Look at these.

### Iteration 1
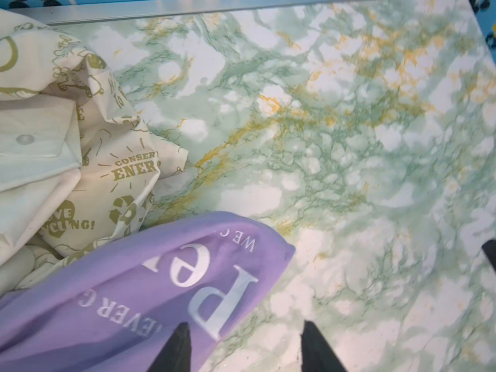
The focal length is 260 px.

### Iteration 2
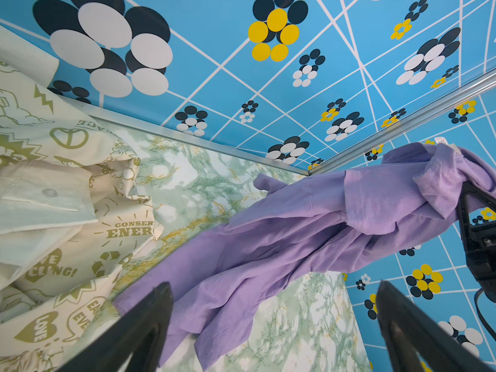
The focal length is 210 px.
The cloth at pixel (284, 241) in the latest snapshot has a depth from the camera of 31.7 centimeters.
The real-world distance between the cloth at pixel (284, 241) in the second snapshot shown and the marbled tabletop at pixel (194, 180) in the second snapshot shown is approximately 22.9 centimeters.
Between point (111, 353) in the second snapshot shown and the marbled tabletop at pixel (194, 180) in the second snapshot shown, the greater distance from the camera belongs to the marbled tabletop at pixel (194, 180) in the second snapshot shown.
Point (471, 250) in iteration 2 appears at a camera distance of 21.7 centimeters.
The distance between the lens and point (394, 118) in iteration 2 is 61.5 centimeters.
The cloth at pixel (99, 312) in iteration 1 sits 19.6 centimeters from the camera.
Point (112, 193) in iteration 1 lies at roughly 24.4 centimeters from the camera.
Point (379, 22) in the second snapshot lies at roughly 32.6 centimeters from the camera.
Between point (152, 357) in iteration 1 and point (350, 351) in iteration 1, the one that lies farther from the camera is point (350, 351) in iteration 1.
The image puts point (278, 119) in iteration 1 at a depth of 34.9 centimeters.
